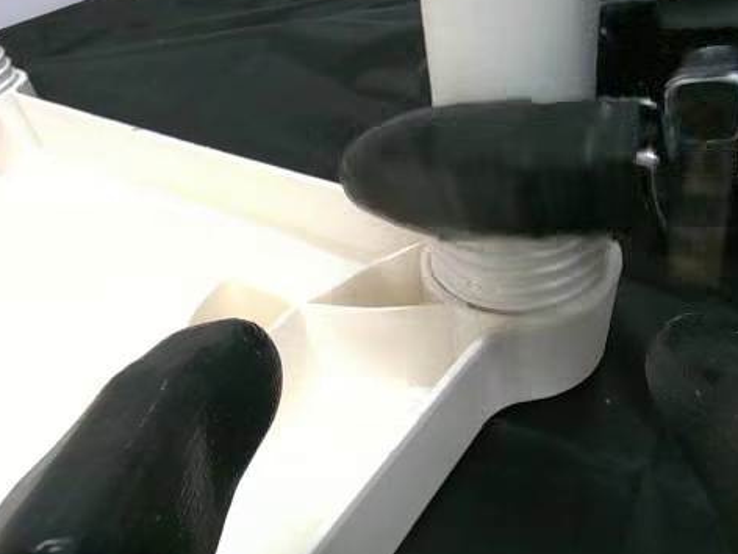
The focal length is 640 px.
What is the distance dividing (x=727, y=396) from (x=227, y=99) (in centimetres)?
35.5

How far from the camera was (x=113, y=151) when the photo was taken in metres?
0.289

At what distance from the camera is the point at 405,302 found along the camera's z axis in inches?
7.66

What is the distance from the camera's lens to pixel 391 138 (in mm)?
128

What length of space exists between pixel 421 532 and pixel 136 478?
0.363 ft

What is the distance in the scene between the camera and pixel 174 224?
270mm

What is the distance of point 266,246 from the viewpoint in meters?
0.246

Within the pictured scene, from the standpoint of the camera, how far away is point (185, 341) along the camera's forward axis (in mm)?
86

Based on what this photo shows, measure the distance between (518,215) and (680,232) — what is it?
0.032 metres

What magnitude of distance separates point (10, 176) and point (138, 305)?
0.124m

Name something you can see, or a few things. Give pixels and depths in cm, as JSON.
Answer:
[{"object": "corner socket", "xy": [526, 318], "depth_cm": 15.8}]

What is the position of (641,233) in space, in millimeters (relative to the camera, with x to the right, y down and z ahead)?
(54, -9, 123)

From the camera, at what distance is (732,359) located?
0.076 m

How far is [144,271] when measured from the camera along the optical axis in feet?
0.848

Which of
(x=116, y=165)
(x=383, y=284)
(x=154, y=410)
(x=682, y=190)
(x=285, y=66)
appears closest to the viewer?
(x=154, y=410)

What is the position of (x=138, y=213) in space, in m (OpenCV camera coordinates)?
(-0.097, -0.027, 0.280)

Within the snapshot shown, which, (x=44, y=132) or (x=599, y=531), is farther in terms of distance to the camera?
(x=44, y=132)

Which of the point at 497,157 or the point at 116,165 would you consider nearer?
the point at 497,157
